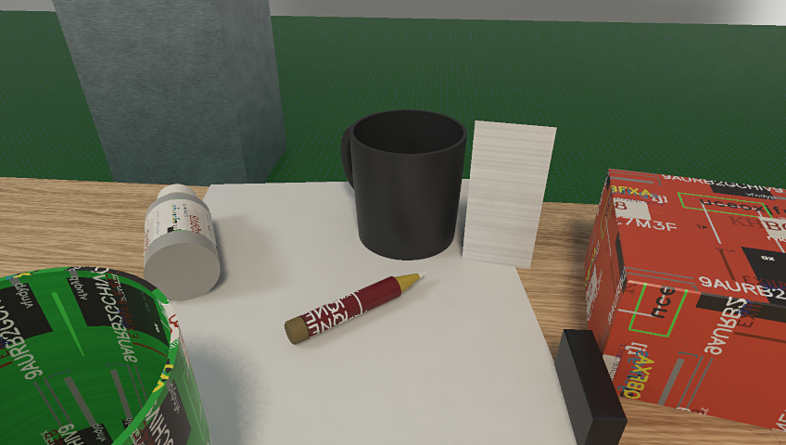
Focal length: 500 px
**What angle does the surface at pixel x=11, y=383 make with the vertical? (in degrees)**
2 deg

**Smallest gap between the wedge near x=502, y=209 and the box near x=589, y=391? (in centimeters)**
9 centimetres

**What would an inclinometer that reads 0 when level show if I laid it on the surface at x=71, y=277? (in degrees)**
90 deg

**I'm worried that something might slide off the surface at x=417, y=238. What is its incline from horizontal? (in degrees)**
87 deg

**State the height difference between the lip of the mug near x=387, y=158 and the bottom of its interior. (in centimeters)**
8 centimetres

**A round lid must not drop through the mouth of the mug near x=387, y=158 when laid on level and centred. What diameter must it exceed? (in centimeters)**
8 centimetres

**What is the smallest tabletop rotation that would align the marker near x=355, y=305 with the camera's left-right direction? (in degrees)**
34 deg

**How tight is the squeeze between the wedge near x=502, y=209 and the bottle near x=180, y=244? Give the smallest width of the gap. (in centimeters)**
17 centimetres

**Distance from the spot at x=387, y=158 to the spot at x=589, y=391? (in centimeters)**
18 centimetres

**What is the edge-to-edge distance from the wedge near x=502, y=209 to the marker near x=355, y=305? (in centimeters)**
4 centimetres

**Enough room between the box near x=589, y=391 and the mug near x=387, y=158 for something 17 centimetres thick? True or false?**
False

